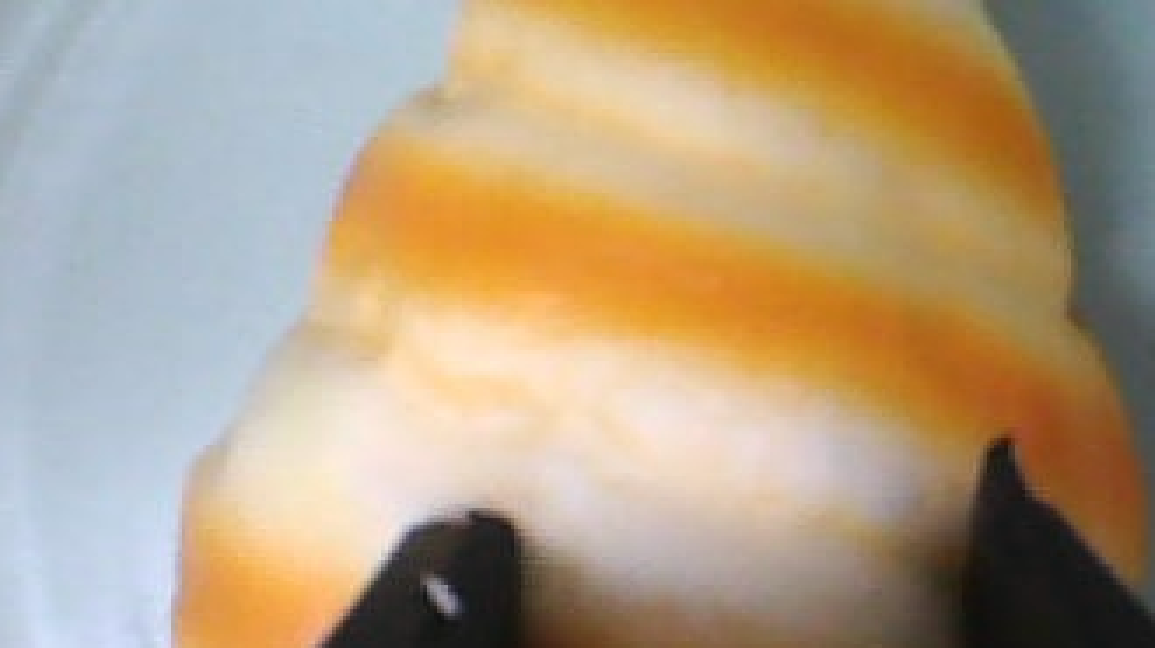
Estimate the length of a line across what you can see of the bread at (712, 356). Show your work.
Actual span ~ 6.3 cm
Endpoints: (325, 251), (1136, 471)
Span in the image = sqrt((1136 - 325)**2 + (471 - 251)**2) = 840 px
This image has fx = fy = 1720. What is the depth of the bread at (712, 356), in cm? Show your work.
Depth = focal length * actual span / span in the image = 1720 * 6.3 / 840 = 12.9 cm
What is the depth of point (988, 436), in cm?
12.1
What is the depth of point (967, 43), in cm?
13.8
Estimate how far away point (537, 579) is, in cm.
11.4
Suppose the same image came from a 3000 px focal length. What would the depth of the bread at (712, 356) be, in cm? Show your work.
Depth = focal length * actual span / span in the image = 3000 * 6.3 / 840 = 22.5 cm
